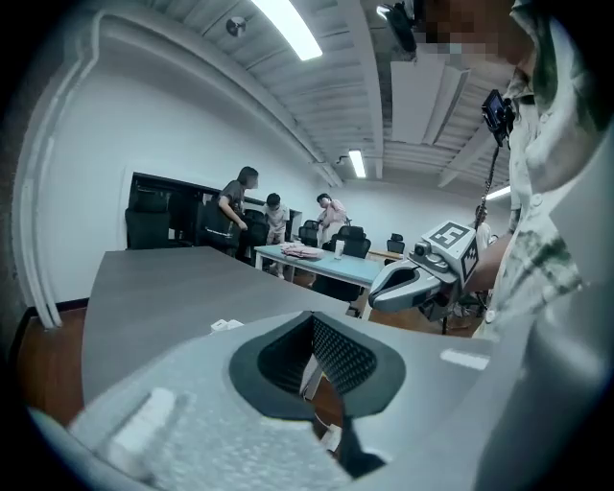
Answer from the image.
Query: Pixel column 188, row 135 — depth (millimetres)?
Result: I'd estimate 1089mm.
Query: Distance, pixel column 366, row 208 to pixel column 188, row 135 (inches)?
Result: The distance is about 145.2in.
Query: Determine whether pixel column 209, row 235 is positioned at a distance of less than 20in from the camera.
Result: no
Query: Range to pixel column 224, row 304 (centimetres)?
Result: About 41.9cm.
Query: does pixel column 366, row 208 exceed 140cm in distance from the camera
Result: yes
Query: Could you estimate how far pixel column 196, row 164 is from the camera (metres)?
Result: The camera is 1.286m from pixel column 196, row 164.
